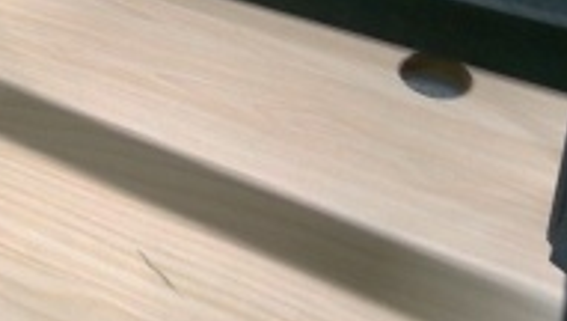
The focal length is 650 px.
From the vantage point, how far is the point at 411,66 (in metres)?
0.46

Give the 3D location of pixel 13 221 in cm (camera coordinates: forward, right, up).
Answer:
(34.2, -14.7, -3.4)

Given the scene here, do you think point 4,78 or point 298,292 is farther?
point 4,78

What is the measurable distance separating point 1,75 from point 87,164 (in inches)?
4.30

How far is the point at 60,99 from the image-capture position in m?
0.41

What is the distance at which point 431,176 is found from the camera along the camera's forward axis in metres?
0.39

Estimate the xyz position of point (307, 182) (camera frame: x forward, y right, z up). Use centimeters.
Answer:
(38.1, 1.3, -1.2)

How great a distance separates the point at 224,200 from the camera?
1.201ft

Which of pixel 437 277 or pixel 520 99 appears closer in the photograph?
pixel 437 277

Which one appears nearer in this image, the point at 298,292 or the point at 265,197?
the point at 298,292

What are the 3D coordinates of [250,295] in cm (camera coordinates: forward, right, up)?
(32.7, -1.7, -6.6)

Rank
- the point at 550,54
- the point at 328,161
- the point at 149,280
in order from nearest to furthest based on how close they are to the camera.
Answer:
the point at 550,54 < the point at 149,280 < the point at 328,161

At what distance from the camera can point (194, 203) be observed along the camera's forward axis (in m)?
0.36

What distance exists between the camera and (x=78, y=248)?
33.6cm

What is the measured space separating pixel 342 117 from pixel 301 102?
0.094 feet

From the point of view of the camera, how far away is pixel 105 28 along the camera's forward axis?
1.528 ft

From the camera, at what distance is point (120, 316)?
1.025 feet

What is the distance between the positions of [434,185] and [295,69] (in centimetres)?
12.5

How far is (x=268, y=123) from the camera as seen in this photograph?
41.1 cm

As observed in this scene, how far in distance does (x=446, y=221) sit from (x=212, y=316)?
140 millimetres

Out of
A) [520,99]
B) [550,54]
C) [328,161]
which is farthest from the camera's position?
[520,99]

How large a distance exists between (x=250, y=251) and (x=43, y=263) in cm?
10.8

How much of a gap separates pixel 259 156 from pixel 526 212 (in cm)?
15.1
